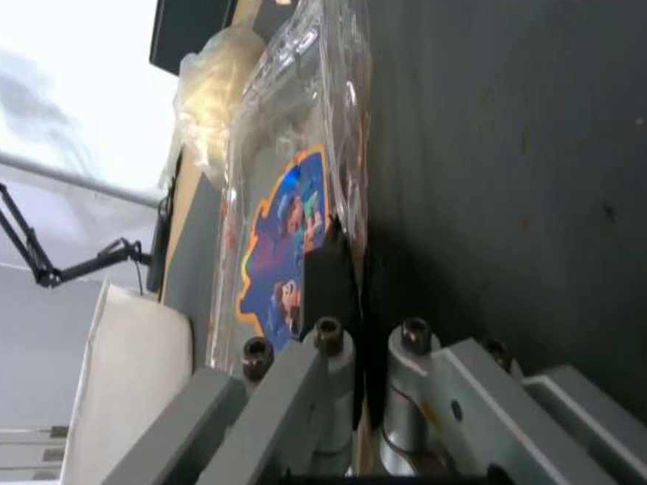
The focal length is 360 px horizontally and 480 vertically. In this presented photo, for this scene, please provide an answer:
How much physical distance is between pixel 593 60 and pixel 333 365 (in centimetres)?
8.0

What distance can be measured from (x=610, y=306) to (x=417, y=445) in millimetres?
50

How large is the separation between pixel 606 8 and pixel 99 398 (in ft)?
1.158

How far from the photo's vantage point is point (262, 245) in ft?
0.565

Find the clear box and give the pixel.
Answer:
(289, 200)

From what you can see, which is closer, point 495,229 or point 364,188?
point 495,229

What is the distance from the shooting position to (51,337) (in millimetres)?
1037

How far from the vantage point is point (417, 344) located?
0.289 feet

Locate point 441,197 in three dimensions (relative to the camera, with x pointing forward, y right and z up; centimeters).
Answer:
(11.2, 3.7, 1.1)

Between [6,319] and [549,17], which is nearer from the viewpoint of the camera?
[549,17]

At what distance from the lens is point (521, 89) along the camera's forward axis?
0.094 meters

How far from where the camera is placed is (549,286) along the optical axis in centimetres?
8.2

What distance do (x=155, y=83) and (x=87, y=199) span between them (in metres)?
0.382

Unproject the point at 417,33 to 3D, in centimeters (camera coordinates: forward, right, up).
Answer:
(13.2, 3.5, 5.8)

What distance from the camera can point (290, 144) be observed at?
0.176 m

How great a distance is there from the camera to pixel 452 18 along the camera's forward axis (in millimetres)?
119

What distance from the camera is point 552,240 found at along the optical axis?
0.270 ft

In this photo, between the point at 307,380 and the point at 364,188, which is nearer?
the point at 307,380
